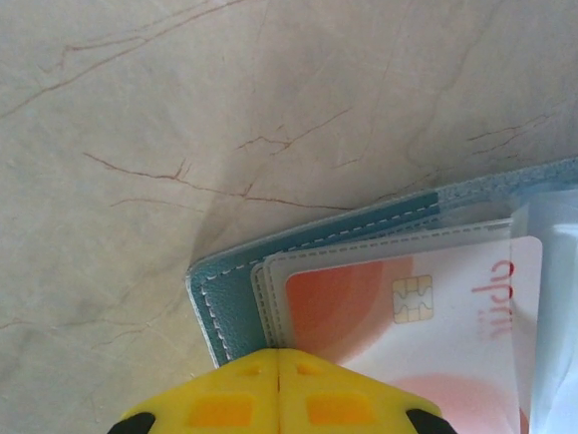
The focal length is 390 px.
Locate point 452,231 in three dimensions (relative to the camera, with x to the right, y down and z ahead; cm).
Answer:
(3.5, 0.3, 8.4)

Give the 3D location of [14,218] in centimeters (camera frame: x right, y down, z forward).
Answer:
(-4.7, 0.0, 6.5)

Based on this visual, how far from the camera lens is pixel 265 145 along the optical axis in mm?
81

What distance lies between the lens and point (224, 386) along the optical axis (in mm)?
71

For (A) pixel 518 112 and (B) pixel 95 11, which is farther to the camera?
(A) pixel 518 112

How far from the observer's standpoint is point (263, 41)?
7.6 centimetres

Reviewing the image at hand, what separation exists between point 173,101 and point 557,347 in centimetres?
11.4

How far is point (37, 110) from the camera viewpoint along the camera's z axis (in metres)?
0.06

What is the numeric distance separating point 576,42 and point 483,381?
9.7cm

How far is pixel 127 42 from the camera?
6.6cm

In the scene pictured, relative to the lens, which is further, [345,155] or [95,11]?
[345,155]

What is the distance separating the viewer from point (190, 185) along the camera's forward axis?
0.08 meters

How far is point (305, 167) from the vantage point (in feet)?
0.28

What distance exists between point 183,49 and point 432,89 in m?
0.06

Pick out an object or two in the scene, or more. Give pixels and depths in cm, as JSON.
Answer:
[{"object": "orange-red credit card", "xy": [411, 315], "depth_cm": 8.7}]

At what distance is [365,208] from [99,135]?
5.8cm

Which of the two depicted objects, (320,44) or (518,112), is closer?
(320,44)

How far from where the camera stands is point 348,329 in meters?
0.09
